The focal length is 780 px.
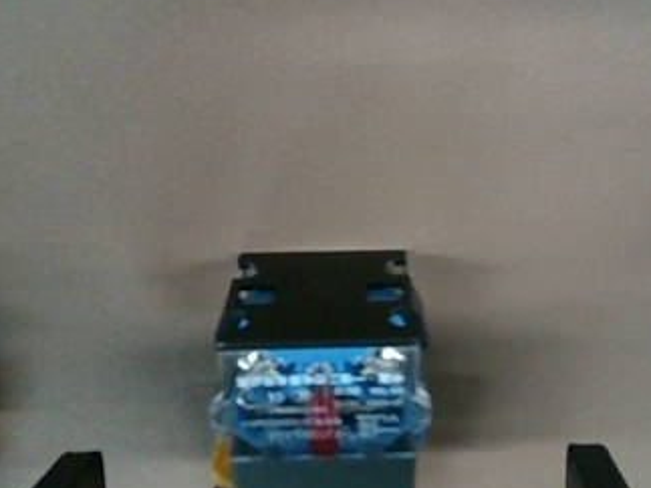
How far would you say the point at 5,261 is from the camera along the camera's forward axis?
15.1 cm

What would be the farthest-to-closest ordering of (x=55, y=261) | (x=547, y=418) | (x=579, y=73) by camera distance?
(x=547, y=418)
(x=55, y=261)
(x=579, y=73)

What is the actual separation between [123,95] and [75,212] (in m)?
0.025

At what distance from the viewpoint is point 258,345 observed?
12.9 centimetres

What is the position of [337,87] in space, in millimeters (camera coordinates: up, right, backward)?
(27, 2, -131)

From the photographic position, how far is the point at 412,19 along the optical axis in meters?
0.125

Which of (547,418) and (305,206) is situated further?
(547,418)

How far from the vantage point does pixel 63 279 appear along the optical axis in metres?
0.153

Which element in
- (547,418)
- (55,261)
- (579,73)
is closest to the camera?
(579,73)

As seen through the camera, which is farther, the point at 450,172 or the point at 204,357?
the point at 204,357

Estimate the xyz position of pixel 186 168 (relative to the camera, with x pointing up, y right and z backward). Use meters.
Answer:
(0.014, -0.024, -0.140)

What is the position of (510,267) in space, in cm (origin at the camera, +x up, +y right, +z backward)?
(-0.4, 3.6, -15.1)

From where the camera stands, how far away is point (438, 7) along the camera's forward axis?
0.124m

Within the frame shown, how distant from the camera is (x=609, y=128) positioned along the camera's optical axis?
0.134m

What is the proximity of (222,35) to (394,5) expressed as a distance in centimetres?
2.8

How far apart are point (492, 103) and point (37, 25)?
7.6cm

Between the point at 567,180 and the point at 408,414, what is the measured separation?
51 mm

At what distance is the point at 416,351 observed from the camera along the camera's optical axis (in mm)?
130

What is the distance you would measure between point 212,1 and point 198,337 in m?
0.069

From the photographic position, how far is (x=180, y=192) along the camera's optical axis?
143mm

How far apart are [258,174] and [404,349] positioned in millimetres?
40

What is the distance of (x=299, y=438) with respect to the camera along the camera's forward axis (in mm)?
137

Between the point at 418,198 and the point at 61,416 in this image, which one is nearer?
the point at 418,198
